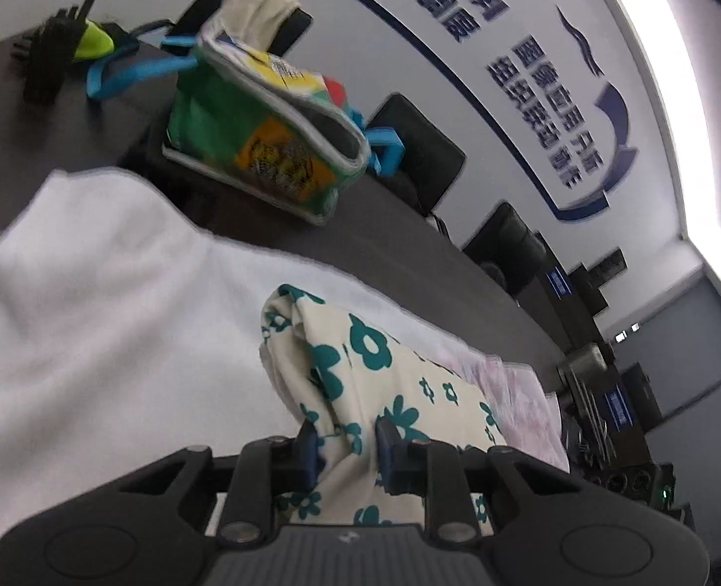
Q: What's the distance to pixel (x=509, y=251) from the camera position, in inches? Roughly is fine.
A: The depth is 68 inches.
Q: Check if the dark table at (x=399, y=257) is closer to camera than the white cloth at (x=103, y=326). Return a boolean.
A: False
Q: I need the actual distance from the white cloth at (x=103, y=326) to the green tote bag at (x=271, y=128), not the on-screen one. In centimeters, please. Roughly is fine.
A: Somewhere around 32 centimeters.
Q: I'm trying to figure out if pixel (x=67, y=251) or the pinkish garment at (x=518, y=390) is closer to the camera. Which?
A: Looks like pixel (x=67, y=251).
